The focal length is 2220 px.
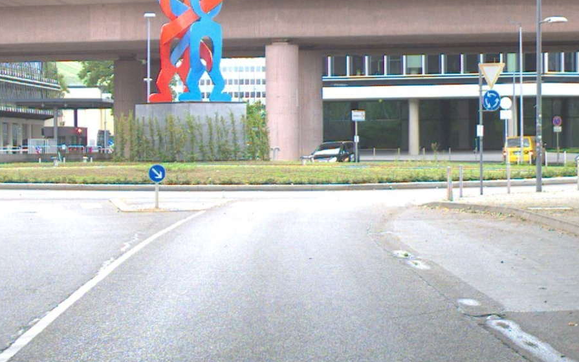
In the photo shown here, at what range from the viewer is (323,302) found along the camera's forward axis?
21.8 m

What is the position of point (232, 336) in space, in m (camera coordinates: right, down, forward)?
(-0.46, 1.25, 17.93)

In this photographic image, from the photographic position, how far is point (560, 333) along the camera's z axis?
18935mm

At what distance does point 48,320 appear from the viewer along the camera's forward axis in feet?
63.1

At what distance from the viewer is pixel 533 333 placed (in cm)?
1915

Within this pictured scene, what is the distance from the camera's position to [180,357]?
1610 centimetres

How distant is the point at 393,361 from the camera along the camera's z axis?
16101 millimetres

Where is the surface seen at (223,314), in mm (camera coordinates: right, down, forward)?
(-606, 1215, 20303)

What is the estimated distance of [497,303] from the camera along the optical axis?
22.5 metres

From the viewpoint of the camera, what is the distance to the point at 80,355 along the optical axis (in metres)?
16.0

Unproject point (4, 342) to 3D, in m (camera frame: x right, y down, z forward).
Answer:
(-2.20, 1.24, 17.12)

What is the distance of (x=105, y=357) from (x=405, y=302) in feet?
22.8

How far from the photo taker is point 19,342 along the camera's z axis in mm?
17012
